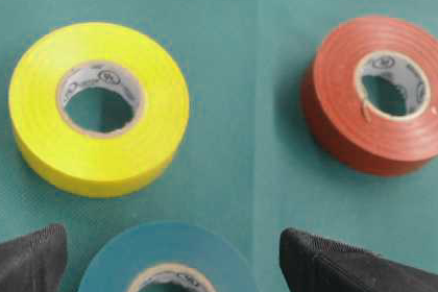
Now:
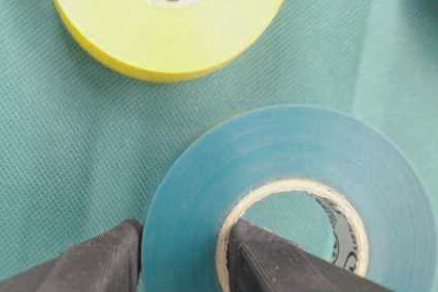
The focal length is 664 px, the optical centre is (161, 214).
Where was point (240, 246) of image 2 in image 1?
on the gripper
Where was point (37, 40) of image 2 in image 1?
[6, 173]
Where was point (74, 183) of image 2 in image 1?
hidden
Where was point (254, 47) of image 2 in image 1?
[172, 168]
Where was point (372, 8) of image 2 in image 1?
[257, 136]
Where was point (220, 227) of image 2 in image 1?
moved
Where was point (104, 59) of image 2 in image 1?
[57, 180]
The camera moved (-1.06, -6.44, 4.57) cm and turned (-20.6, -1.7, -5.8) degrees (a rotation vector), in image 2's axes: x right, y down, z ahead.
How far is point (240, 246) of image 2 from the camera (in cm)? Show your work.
Match in image 1: it moves with the camera, so can't triangulate
Estimated depth: about 13.7 cm
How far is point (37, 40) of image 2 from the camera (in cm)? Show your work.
Match in image 1: (6, 173)
Lens distortion: small
Without the rotation = (6, 173) rotated by (20.6, 1.7, 5.8) degrees = (31, -99)
Shift in y = -99 - 40 = -139 px
Pixels from centre = -99 - 214 = -313 px
Depth = (focal length * move down - pixels from centre * move ahead) / shift = (664 * (-6.44) - (-313) * 4.57) / (-139) = (-4276.16 - (-1430.41)) / (-139) = -2845.75 / (-139) = 20.5 cm
